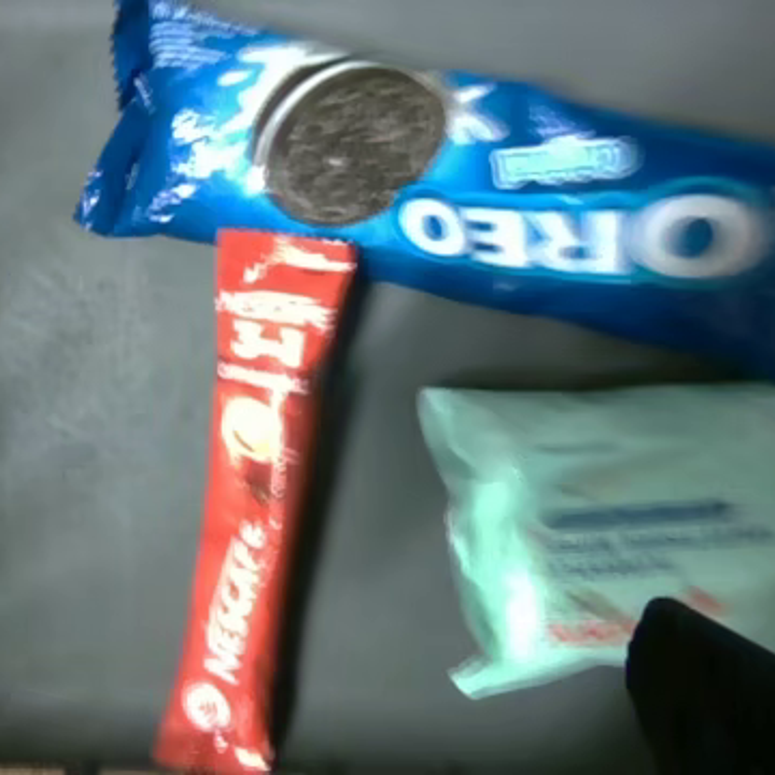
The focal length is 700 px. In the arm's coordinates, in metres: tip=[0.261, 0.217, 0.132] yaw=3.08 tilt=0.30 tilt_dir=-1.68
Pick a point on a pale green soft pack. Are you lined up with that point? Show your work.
Pale green soft pack: pixel (674, 528)
Spot straight below the gripper: (284, 466)
Offset right in the picture ≈ 0.100 m
Offset up in the picture ≈ -0.015 m
Picture right, in the arm's axes = (cos(yaw), sin(yaw)) = (cos(3.08), sin(3.08)) = (-0.998, 0.062)
Picture up, in the arm's axes = (-sin(yaw), cos(yaw)) = (-0.062, -0.998)
Move = offset right * picture right + offset up * picture up = 0.100 * (-0.998, 0.062) + (-0.015) * (-0.062, -0.998) = (-0.099, 0.021) m
Target = tip + move = (0.261, 0.217) + (-0.099, 0.021) = (0.162, 0.238) m
Length of the move = sqrt((-0.099)^2 + 0.021^2) = 0.101 m
Lined up (within 0.02 m)? 0.101 >= 0.02, so no
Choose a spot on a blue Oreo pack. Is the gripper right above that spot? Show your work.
Blue Oreo pack: pixel (569, 216)
Spot straight below the gripper: (284, 466)
Offset right in the picture ≈ 0.069 m
Offset up in the picture ≈ 0.063 m
Picture right, in the arm's axes = (cos(yaw), sin(yaw)) = (cos(3.08), sin(3.08)) = (-0.998, 0.062)
Picture up, in the arm's axes = (-sin(yaw), cos(yaw)) = (-0.062, -0.998)
Move = offset right * picture right + offset up * picture up = 0.069 * (-0.998, 0.062) + 0.063 * (-0.062, -0.998) = (-0.073, -0.059) m
Target = tip + move = (0.261, 0.217) + (-0.073, -0.059) = (0.188, 0.158) m
Length of the move = sqrt((-0.073)^2 + (-0.059)^2) = 0.094 m
Lined up (within 0.02 m)? 0.094 >= 0.02, so no
